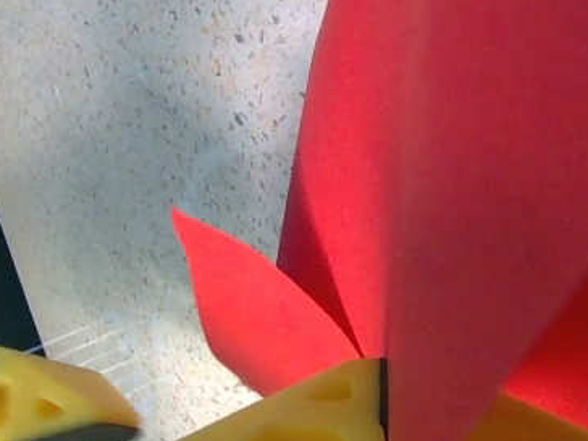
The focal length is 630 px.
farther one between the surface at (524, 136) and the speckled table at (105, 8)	the speckled table at (105, 8)
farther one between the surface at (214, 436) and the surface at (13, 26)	the surface at (13, 26)
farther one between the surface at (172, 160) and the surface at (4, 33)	the surface at (4, 33)
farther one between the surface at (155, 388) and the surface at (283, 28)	the surface at (155, 388)
